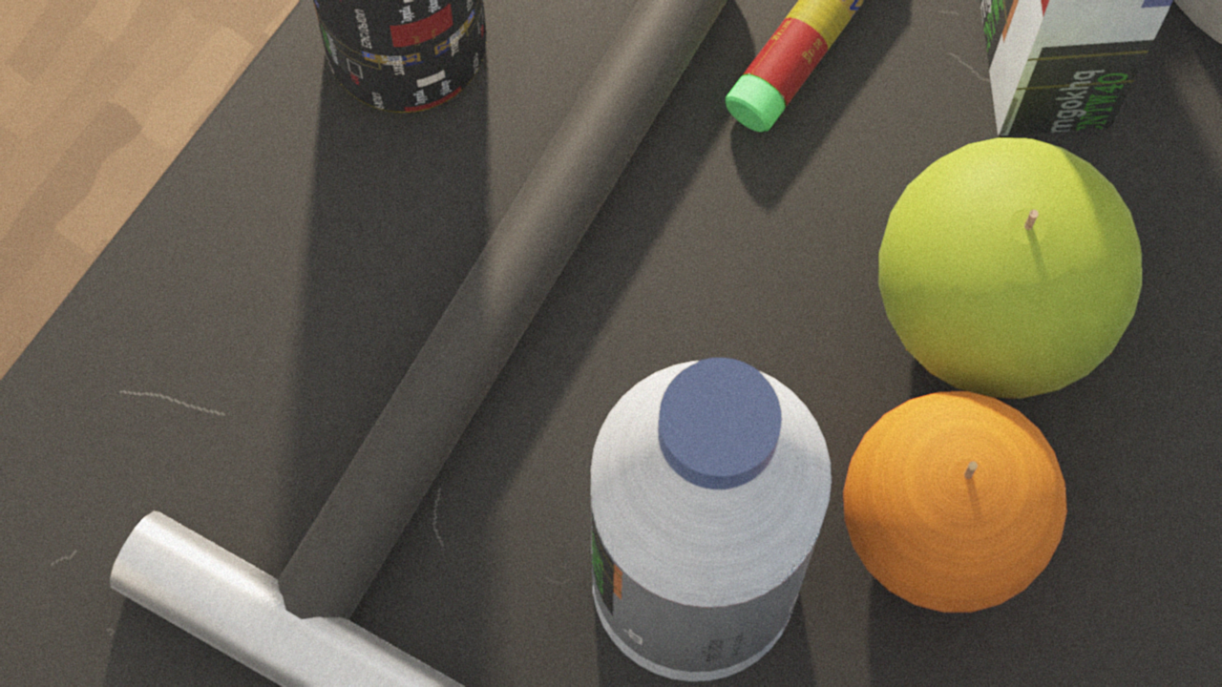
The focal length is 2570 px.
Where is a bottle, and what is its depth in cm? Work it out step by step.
Location: (705, 516)
Endpoints: (591, 519), (822, 519)
Size in pixels = 822 − 591 = 231 px
Real size ≈ 6.0 cm
Depth = focal length × real size ÷ size in pixels = 2570 × 6.0 ÷ 231 = 66.8 cm
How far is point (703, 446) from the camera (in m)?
0.62
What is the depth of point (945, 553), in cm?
73.9
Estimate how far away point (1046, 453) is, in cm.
75.3
